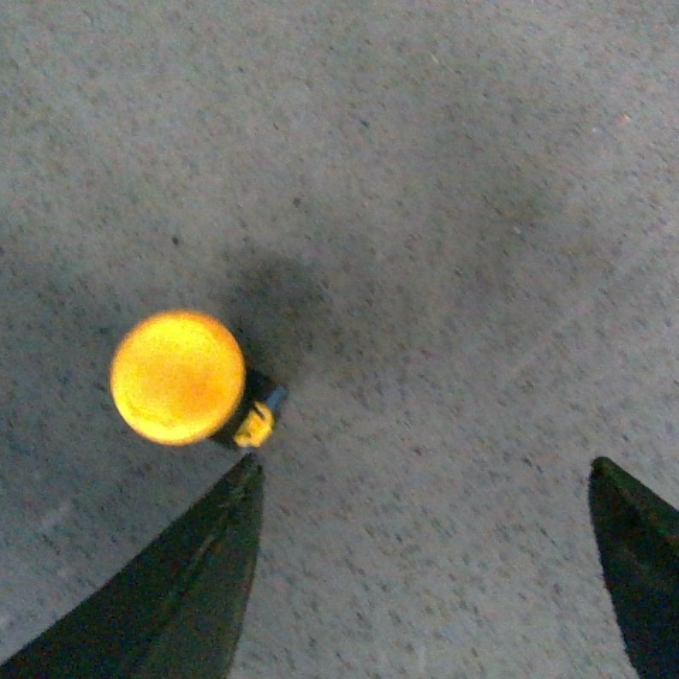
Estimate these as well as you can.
The approach-axis offset between the TCP and the yellow cap at [177, 371] is 5.5cm.
The left/right displacement of the yellow cap at [177, 371] relative to the tool tip is 6.4cm left.
